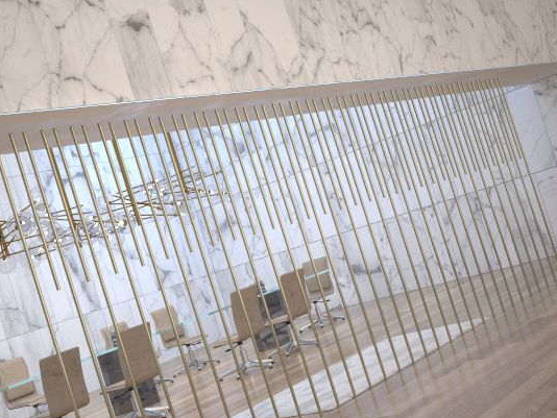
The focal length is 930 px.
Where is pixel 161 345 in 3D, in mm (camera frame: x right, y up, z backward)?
(-2093, -2438, -16328)

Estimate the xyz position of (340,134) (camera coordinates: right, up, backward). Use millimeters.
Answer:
(538, 646, -8191)

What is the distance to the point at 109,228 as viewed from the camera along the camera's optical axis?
1057 centimetres

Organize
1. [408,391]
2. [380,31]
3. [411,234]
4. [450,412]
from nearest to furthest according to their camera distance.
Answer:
1. [450,412]
2. [408,391]
3. [380,31]
4. [411,234]

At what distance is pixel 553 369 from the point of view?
6.23 meters

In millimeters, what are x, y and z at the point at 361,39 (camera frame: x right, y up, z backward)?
(731, 1509, -8356)

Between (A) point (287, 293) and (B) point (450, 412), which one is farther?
(A) point (287, 293)

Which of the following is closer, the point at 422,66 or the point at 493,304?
the point at 422,66

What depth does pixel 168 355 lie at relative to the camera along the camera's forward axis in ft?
53.8

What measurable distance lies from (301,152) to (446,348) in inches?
325

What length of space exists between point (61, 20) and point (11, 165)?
975 cm

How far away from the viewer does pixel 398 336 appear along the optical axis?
10128mm

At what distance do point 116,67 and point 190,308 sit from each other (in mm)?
11577

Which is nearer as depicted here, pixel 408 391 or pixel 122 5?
pixel 122 5

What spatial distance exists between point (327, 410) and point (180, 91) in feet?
8.89

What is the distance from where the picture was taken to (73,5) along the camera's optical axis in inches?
227

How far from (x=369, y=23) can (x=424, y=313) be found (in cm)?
445

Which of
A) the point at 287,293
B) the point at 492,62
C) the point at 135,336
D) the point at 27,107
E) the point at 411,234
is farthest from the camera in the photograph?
the point at 411,234

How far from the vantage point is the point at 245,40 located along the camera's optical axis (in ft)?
23.1

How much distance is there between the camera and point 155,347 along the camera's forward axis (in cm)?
1622

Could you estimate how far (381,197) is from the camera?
15462mm

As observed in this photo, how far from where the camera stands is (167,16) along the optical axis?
643cm

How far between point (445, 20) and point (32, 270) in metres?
5.92
